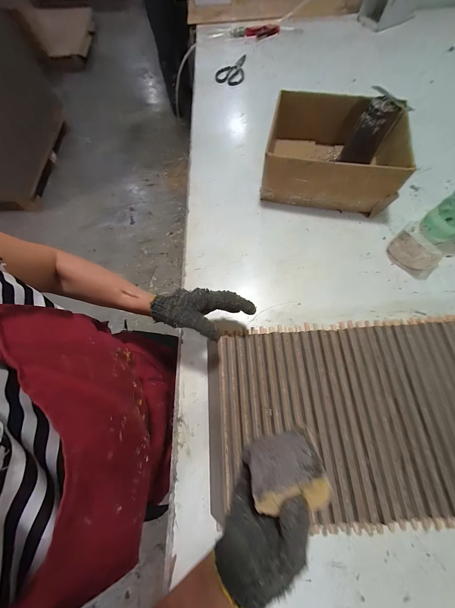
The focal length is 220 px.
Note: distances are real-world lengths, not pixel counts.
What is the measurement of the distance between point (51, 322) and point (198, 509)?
38.9cm

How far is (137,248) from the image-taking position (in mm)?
1589

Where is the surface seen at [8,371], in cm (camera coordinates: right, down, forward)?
(-15.8, 4.8, 15.7)

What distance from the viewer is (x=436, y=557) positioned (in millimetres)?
341

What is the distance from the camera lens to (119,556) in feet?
0.646

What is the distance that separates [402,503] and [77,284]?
59.7 cm

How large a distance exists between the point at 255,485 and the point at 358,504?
0.234 meters

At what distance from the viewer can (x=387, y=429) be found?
36.1 centimetres

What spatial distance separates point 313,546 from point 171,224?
5.596ft

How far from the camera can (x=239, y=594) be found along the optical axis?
211 mm

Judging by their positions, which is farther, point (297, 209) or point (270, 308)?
point (297, 209)

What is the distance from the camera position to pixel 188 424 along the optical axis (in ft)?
1.364

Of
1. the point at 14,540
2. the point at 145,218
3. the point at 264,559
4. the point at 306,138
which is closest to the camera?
the point at 14,540

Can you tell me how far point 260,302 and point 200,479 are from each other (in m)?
0.356

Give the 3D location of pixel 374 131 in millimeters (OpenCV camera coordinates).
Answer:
(342, -400, 509)

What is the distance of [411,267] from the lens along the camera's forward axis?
1.637 feet

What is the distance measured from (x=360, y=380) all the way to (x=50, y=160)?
8.119 feet

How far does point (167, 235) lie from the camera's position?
1.601m

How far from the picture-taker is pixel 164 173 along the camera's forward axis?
170.8 centimetres

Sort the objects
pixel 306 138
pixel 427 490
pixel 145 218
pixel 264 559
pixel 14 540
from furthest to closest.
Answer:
pixel 145 218, pixel 306 138, pixel 427 490, pixel 264 559, pixel 14 540

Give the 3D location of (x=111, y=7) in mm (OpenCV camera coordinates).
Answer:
(-826, -2113, 1558)

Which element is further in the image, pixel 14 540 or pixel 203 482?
pixel 203 482

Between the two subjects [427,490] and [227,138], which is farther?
[227,138]
